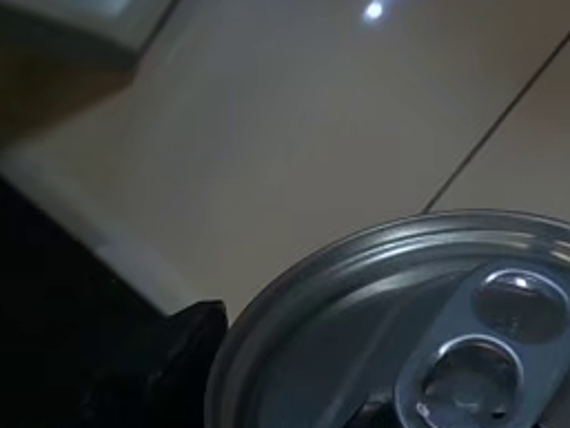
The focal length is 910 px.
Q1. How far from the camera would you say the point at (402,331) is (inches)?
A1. 3.6 inches

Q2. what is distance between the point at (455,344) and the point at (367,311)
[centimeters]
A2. 1.2 centimeters

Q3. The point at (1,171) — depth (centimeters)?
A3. 76.3 centimeters

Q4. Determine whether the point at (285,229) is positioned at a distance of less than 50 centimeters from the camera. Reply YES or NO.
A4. NO

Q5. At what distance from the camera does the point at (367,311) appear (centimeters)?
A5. 9.4 centimeters

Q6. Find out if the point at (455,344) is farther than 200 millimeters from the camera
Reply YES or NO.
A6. NO

